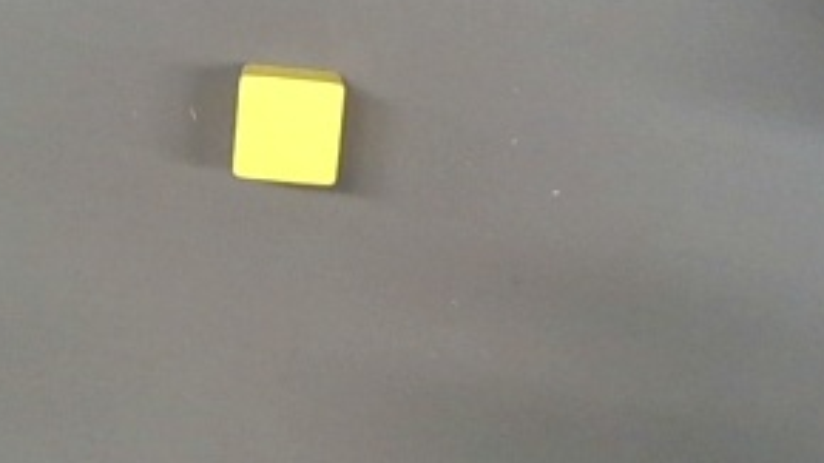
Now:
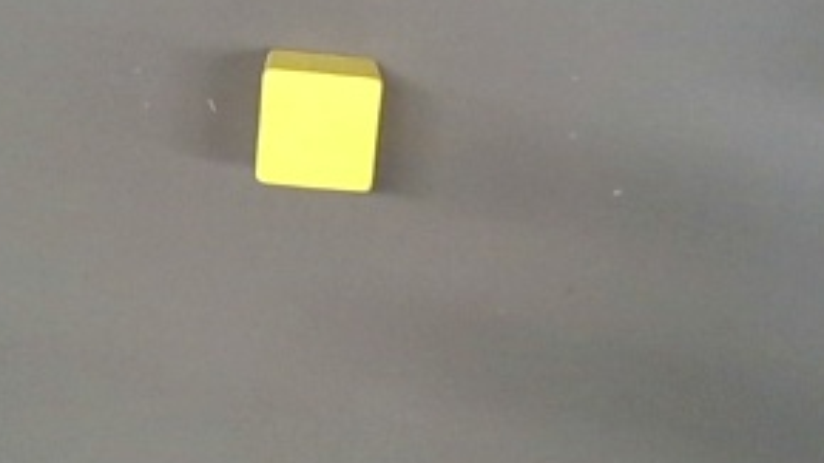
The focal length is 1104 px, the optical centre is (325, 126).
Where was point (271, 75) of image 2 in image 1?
[246, 80]
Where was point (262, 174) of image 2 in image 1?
[238, 169]
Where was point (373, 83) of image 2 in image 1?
[337, 88]
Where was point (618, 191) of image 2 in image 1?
[556, 193]
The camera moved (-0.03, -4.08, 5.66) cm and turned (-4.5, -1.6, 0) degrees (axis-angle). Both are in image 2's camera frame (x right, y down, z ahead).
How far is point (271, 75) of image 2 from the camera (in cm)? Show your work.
Match in image 1: (246, 80)
Lens distortion: small
Corrected for the turn = (246, 80) rotated by (4.5, 1.6, 0) degrees = (277, -7)
Disparity in y = -7 - 75 = -82 px
Pixels from centre = -7 - 126 = -133 px
Depth = (focal length * move down - pixels from centre * move ahead) / disparity = (1104 * (-4.08) - (-133) * 5.66) / (-82) = (-4504.32 - (-752.78)) / (-82) = -3751.54 / (-82) = 45.8 cm
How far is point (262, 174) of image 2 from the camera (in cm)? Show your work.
Match in image 1: (238, 169)
Lens distortion: small
Corrected for the turn = (238, 169) rotated by (4.5, 1.6, 0) degrees = (269, 82)
Disparity in y = 82 - 174 = -92 px
Pixels from centre = 82 - 126 = -44 px
Depth = (focal length * move down - pixels from centre * move ahead) / disparity = (1104 * (-4.08) - (-44) * 5.66) / (-92) = (-4504.32 - (-249.04)) / (-92) = -4255.28 / (-92) = 46.3 cm
